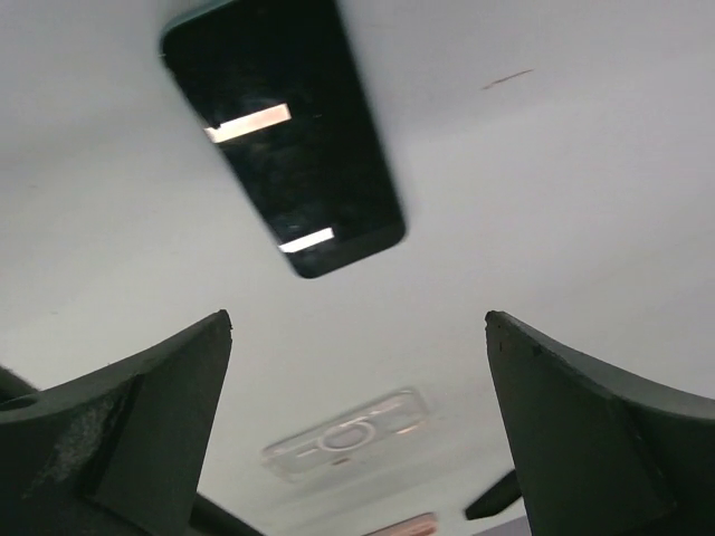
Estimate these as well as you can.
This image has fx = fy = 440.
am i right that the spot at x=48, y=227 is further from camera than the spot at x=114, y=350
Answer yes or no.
No.
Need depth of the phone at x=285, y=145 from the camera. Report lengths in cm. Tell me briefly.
That's 19.6 cm.
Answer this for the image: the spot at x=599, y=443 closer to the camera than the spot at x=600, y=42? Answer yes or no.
Yes.
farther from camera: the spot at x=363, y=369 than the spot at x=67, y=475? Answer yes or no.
Yes.
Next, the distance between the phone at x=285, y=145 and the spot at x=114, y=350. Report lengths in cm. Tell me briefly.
~16.8 cm
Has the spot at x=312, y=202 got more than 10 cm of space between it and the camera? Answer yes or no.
Yes.
